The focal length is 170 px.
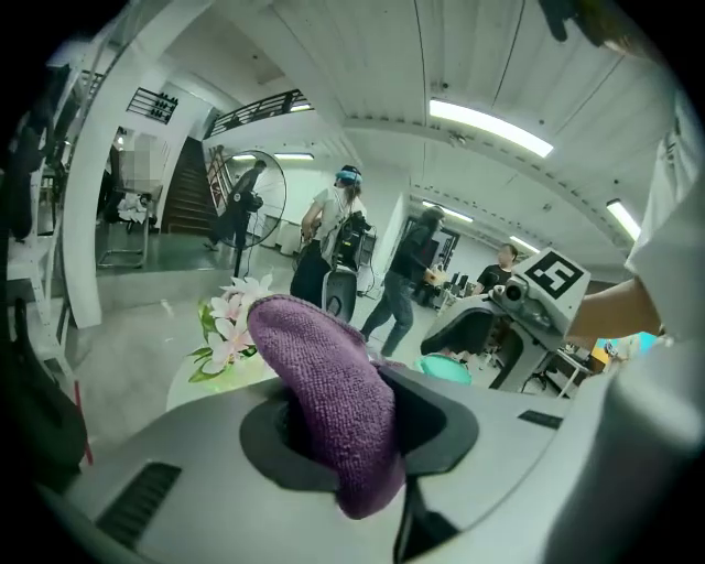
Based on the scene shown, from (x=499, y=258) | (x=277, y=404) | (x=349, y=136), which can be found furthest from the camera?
(x=349, y=136)

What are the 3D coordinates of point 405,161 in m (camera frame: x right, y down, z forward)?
(0.990, -2.397, 2.739)

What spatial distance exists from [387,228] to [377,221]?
0.25m

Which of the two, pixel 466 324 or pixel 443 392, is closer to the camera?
pixel 443 392

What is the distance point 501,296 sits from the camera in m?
0.16

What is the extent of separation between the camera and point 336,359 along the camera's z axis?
2.65 inches

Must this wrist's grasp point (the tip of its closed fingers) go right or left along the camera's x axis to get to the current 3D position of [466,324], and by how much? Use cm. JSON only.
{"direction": "right", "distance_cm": 13.3}

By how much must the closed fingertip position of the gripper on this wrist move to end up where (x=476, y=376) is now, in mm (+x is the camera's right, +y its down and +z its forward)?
(1683, 1227, 1739)

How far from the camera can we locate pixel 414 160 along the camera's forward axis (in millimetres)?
2588

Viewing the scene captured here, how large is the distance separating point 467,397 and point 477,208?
465.8 centimetres

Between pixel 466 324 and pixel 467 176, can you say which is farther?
pixel 467 176

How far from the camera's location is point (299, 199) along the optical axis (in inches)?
147.80

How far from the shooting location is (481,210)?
3213mm

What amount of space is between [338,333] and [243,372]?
8.95 inches

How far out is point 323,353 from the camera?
67 mm

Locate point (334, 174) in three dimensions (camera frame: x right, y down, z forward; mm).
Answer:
(-477, -2556, 3451)

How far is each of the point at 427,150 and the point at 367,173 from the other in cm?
143.7

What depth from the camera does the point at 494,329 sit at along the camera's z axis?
6.63 inches

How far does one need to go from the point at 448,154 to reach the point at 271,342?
3231 mm

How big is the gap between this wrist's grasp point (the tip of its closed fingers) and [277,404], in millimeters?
64

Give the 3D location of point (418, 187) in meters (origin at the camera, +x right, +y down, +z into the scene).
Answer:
(1.545, -2.373, 3.613)

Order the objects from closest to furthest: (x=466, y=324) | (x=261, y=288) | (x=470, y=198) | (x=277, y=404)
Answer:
1. (x=277, y=404)
2. (x=466, y=324)
3. (x=261, y=288)
4. (x=470, y=198)

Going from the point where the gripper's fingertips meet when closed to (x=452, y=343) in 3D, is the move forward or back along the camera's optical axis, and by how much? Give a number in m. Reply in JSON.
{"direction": "forward", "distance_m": 0.084}

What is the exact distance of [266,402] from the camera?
0.06 metres

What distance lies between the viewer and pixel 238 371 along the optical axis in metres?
0.20

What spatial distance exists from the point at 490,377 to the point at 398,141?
3984 millimetres
